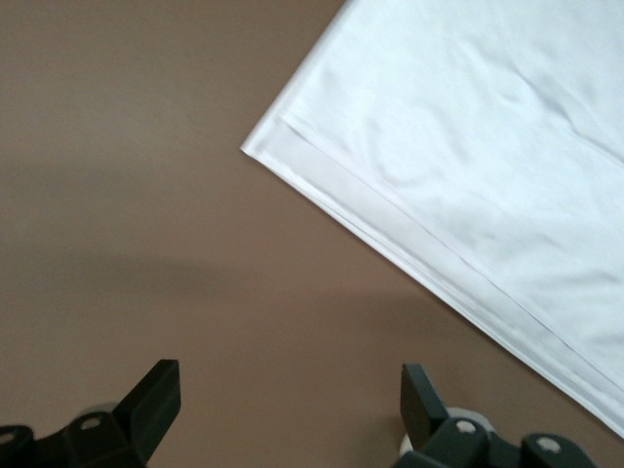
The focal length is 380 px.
Guess how far pixel (291,425) is from the lens. I need it in inches.

About 14.6 inches.

Guess how far pixel (125,321) is from the lens. I need it in inches.

About 14.0 inches.

Guess how far pixel (123,193) is from the lens. I need it in inches.

About 13.2 inches.

Guess how far pixel (135,276) is from the lens. I need it in inches.

About 13.7 inches.

Guess how far pixel (329,18) is from the lens. I need it in inches.

About 12.3 inches.

